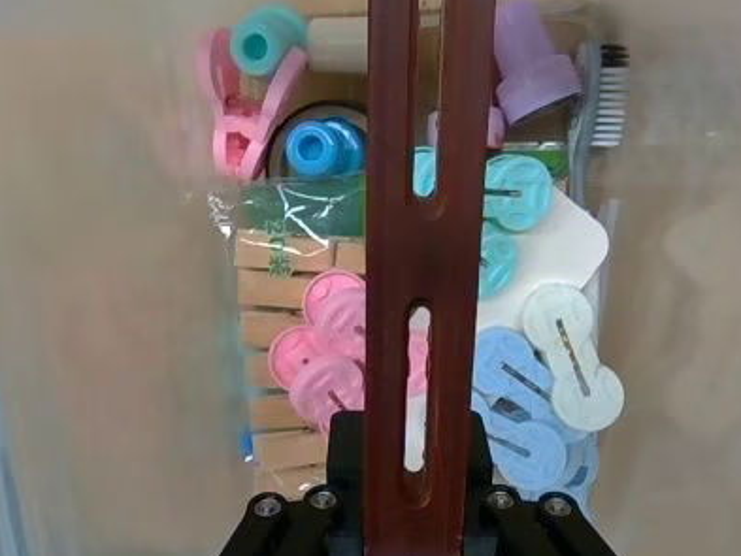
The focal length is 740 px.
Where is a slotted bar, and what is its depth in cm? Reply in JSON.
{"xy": [423, 242], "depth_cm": 12.9}
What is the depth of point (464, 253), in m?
0.130
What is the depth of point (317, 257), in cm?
25.3
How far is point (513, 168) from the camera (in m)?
0.230
